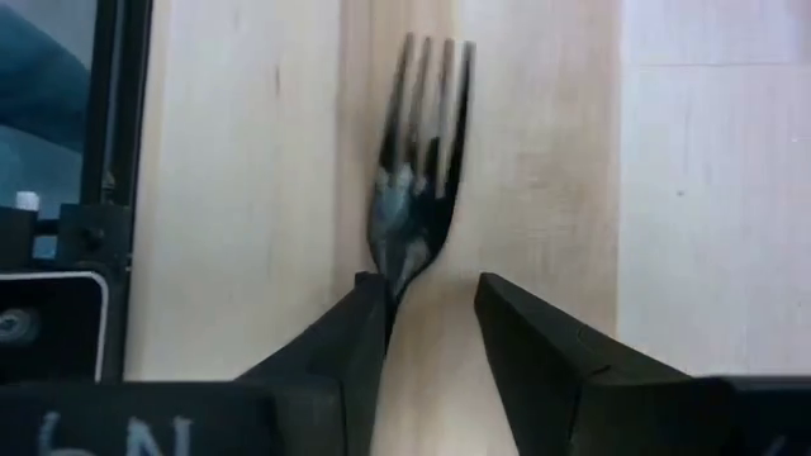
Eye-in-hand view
In the tool frame, the up-or-down offset from the tool line to the dark fork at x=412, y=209 is 2.5 cm up.
The horizontal offset in the image from the tool tip to the dark fork is 0.8 cm to the left.
Along the camera's viewing axis, the dark fork is 9.7 cm out.
